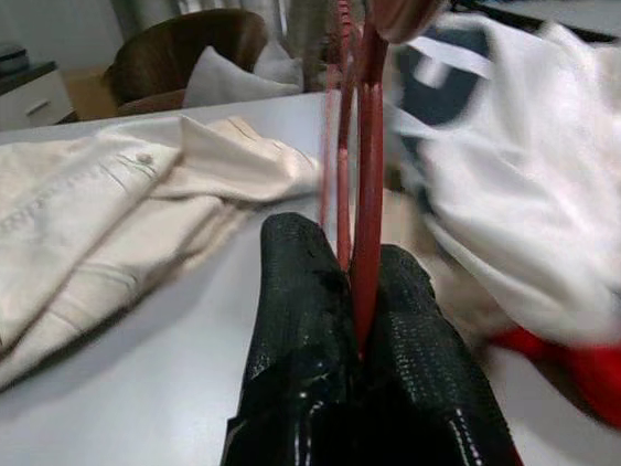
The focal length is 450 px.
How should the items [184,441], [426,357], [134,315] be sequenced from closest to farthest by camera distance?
[426,357] → [184,441] → [134,315]

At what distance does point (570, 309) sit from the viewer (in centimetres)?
14.5

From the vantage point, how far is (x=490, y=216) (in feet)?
0.605

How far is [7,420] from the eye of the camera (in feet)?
0.806

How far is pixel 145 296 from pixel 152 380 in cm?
8.0

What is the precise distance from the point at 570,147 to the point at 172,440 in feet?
0.812

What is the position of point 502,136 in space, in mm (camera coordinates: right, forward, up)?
(101, 235, 51)

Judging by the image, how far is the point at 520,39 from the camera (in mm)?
271

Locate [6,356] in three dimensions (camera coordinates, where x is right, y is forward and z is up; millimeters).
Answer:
(-171, 256, -69)

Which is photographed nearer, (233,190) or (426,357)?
(426,357)

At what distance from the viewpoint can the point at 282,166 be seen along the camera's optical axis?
1.418 feet

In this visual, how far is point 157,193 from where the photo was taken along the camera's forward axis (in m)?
0.358

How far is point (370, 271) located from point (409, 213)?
182 mm

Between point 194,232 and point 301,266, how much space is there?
284mm

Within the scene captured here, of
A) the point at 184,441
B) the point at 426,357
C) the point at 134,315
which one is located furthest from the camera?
the point at 134,315

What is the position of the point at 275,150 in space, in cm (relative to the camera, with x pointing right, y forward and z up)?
(-3.5, 44.9, 8.2)

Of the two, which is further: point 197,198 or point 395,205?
point 197,198

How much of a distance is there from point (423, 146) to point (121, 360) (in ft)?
0.701

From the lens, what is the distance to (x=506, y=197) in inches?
7.77

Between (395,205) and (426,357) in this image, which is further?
(395,205)

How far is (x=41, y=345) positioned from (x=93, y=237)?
0.251 ft

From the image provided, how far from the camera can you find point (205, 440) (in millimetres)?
223

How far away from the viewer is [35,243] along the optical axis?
30.6cm
